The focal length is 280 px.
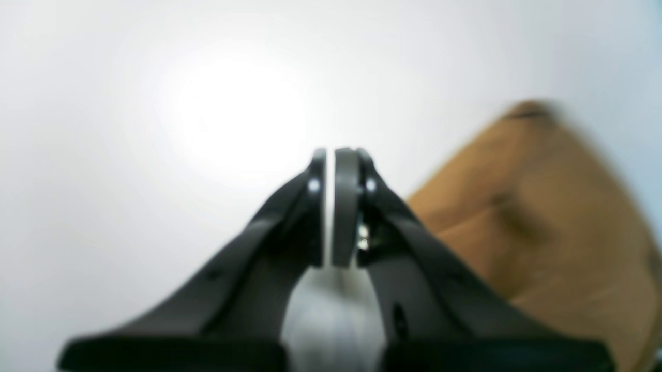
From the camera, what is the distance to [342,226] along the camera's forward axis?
0.098 meters

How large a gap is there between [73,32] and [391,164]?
0.181 metres

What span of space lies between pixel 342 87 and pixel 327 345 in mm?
153

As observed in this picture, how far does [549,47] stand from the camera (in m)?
0.197

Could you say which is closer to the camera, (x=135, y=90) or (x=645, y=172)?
(x=135, y=90)

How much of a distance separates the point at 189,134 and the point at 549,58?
24.3 cm

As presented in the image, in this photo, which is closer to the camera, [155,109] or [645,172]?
[155,109]

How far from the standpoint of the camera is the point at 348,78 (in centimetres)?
16.8

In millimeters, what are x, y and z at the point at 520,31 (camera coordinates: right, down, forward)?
(128, -109, 193)

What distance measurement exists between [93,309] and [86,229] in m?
0.041

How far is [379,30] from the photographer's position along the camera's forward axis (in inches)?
6.78

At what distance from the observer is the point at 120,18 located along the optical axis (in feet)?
0.470

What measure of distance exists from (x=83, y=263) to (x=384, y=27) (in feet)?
0.694

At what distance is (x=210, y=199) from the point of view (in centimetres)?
15.2

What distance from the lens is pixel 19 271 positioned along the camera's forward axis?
135 millimetres

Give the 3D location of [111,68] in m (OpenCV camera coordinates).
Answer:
(-0.116, -0.062, 0.142)

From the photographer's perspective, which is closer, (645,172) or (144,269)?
(144,269)

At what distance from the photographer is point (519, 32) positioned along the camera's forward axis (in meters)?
0.193

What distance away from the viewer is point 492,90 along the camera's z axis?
0.187 metres

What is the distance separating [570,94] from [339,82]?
0.170 meters

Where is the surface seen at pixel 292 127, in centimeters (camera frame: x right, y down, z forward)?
(-2.5, -3.5, 16.1)
